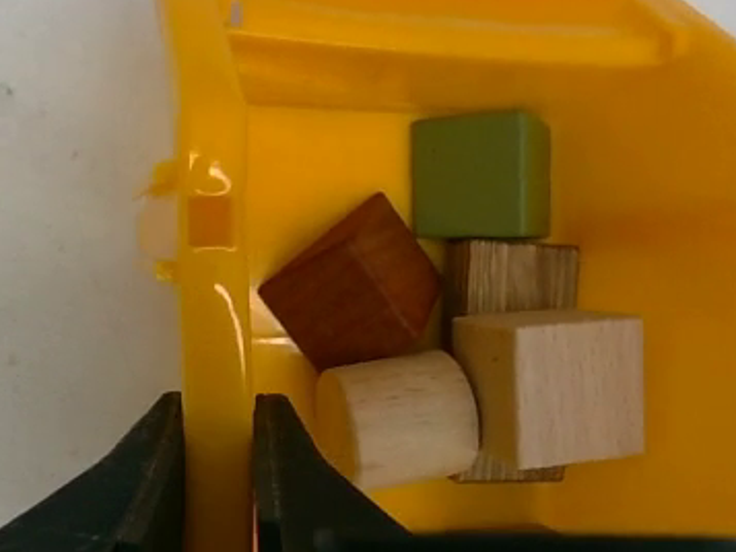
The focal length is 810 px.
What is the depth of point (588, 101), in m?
0.189
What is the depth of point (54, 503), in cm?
9.3
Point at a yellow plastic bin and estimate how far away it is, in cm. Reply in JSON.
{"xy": [704, 176], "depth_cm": 17.1}
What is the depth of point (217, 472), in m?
0.121
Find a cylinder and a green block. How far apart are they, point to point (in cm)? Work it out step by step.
Cylinder: at (396, 419), depth ≈ 17.5 cm
Green block: at (479, 165), depth ≈ 19.1 cm
Difference in the image plane ≈ 6.2 cm
Depth difference = 19.1 − 17.5 = 1.6 cm
Total distance = √(difference in the image plane² + depth difference²) = √(6.2² + 1.6²) = 6.4 cm
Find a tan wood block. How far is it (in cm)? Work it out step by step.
Pixel: (557, 373)
Edge pixels: (478, 393), (642, 383)
Size in pixels = √((642 − 478)² + (393 − 383)²) = 164 px
Real size ≈ 3.7 cm
Depth = focal length × real size / size in pixels = 810 × 3.7 / 164 = 18.3 cm
